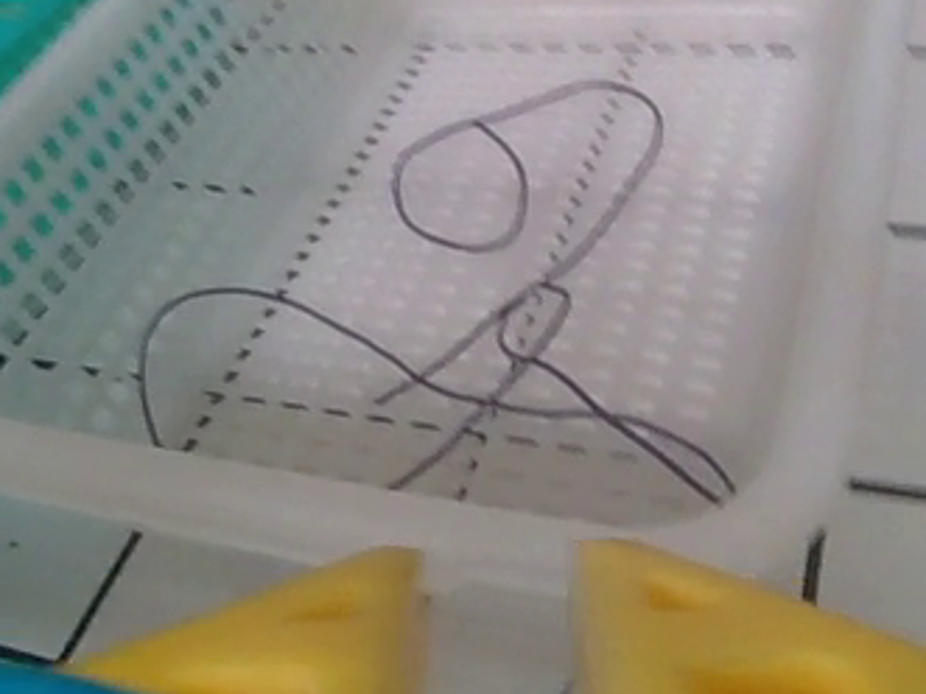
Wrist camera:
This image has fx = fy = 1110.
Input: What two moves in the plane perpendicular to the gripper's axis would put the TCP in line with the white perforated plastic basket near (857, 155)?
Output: 0.081 m right; 0.029 m down
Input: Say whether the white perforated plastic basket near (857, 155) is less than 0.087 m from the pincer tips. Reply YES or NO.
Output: NO
